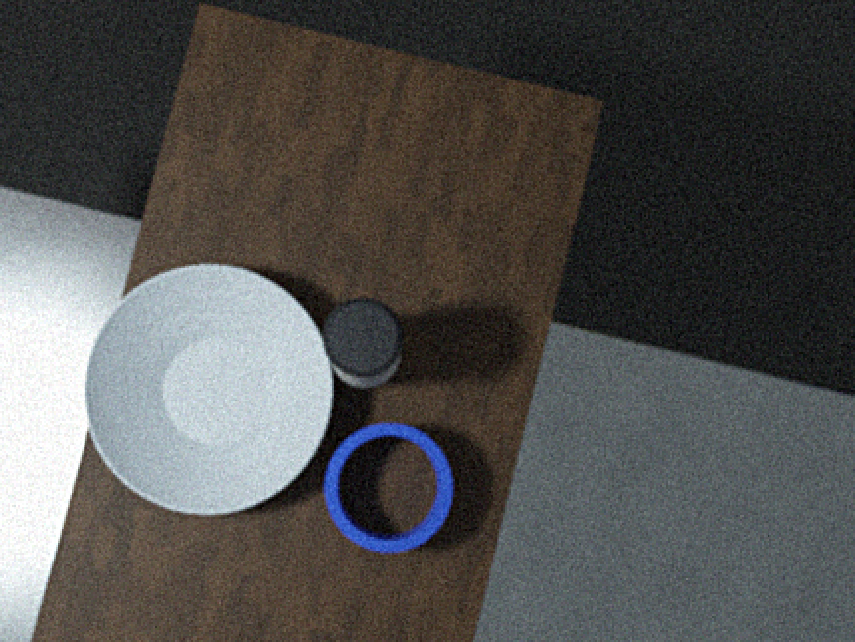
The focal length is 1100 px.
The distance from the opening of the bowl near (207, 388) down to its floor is 0.041 metres.
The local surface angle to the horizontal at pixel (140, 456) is 41°.
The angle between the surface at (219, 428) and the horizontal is 0°.
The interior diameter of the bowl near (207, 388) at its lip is 0.178 metres.
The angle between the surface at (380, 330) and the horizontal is 0°.
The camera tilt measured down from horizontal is 83°.
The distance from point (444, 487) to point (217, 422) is 0.182 metres.
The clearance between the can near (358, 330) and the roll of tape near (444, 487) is 0.030 metres.
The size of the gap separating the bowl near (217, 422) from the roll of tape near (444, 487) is 0.014 metres.
